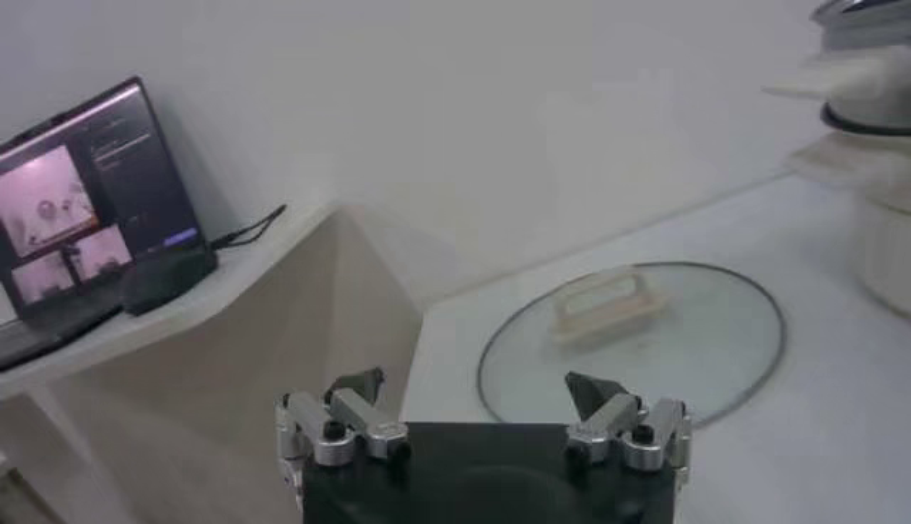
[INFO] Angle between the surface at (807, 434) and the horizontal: 0°
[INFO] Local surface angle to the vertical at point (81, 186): 14°
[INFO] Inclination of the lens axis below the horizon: 19°
